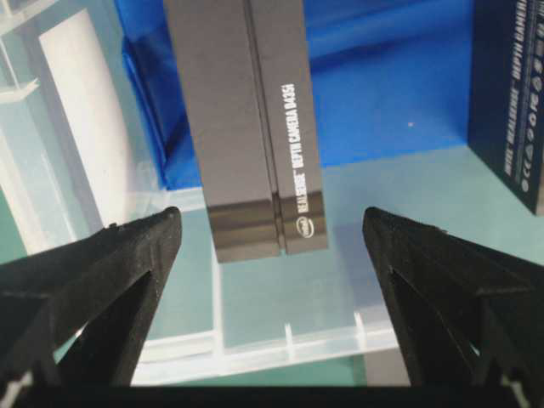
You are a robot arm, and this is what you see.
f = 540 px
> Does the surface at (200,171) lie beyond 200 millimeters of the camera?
Yep.
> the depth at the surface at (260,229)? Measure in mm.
257 millimeters from the camera.
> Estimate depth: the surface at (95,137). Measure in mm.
231 millimeters, roughly.
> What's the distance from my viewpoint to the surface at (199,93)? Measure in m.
The surface at (199,93) sits about 0.226 meters away.
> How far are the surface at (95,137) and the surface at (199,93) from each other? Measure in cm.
It comes to 4.9 centimeters.
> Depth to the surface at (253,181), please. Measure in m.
Maybe 0.245 meters.
